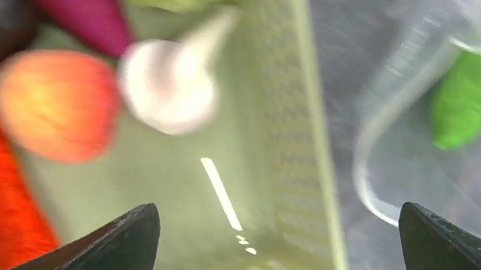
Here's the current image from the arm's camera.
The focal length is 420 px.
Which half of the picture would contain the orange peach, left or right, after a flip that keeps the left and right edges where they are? Left.
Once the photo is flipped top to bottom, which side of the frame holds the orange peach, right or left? Left.
